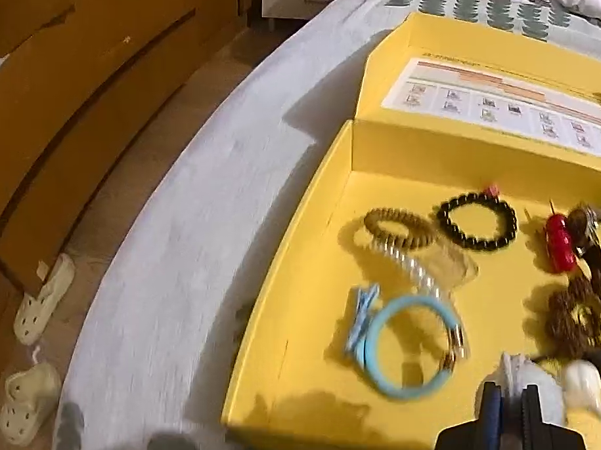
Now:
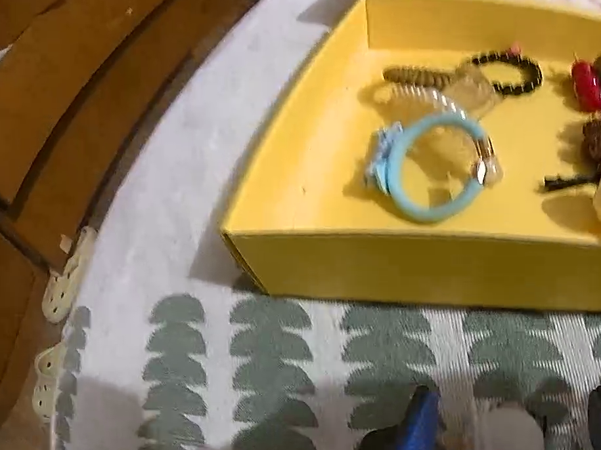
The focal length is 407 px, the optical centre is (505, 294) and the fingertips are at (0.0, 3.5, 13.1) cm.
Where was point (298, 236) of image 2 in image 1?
[292, 438]
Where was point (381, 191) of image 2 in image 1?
[359, 366]
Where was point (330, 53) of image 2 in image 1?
[315, 200]
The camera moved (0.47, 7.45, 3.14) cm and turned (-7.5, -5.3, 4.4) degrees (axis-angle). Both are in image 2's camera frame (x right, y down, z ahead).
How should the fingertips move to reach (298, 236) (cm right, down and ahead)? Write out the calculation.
In image 1: (292, 438)
Lens distortion: too large to triangulate
Estimated depth ≈ 14.6 cm
Right of the camera ≈ -8.2 cm
Down from the camera ≈ -2.3 cm
From the fingertips = (right, down, depth) − fingertips = (-8.2, -2.3, 14.6) − (0.0, 3.5, 13.1) = (-8.2, -5.8, 1.5) cm
Between the fingers? no
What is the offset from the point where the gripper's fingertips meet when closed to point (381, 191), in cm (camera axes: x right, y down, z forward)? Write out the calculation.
In image 1: (359, 366)
Lens distortion: too large to triangulate
Estimated depth ≈ 22.3 cm
Right of the camera ≈ -7.2 cm
Down from the camera ≈ -6.0 cm
From the fingertips = (right, down, depth) − fingertips = (-7.2, -6.0, 22.3) − (0.0, 3.5, 13.1) = (-7.2, -9.5, 9.2) cm
Between the fingers? no
